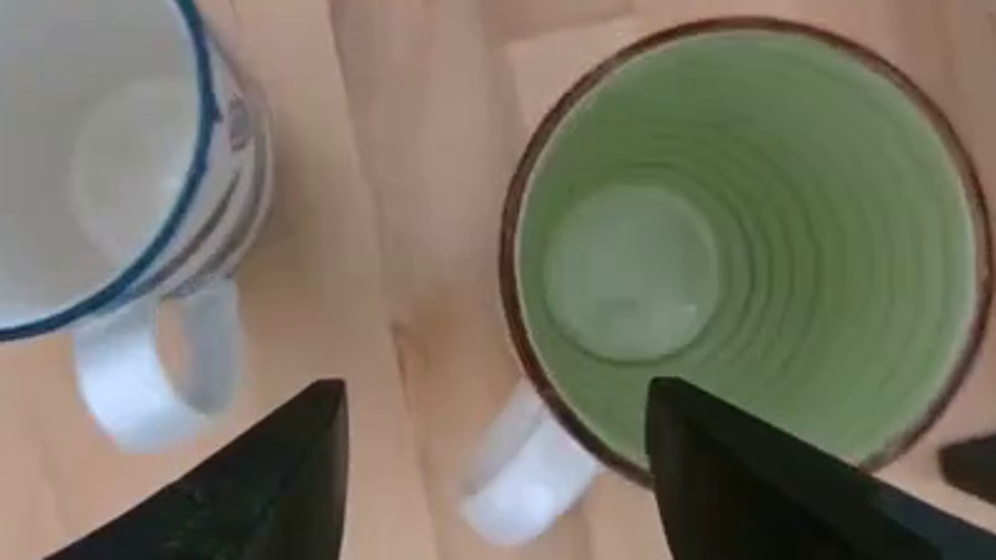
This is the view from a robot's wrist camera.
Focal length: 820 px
Question: Measure the sideways offset of the ribbed green ceramic mug from the jaws.
Answer: right: 7.6cm

Question: how far ahead of the gripper tips is the ribbed green ceramic mug along its axis
Answer: 11.5cm

